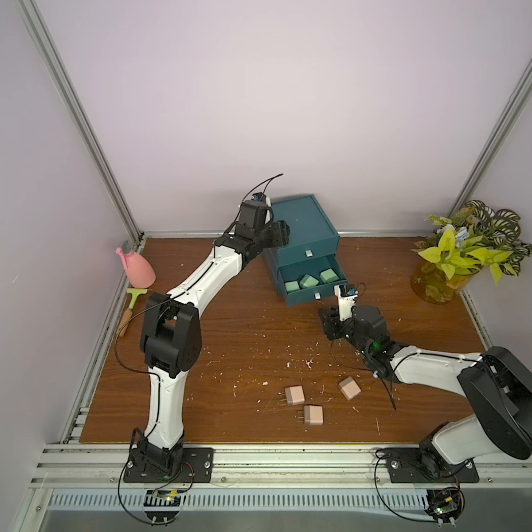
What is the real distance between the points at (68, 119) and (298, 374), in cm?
95.4
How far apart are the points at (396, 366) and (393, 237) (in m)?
0.708
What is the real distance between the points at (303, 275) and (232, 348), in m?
0.303
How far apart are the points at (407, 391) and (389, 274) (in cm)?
40.1
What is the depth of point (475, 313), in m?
1.068
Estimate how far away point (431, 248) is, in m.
0.853
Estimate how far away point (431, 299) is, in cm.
103.8
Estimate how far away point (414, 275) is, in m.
1.092
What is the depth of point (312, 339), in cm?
95.7
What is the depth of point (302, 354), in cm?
93.1
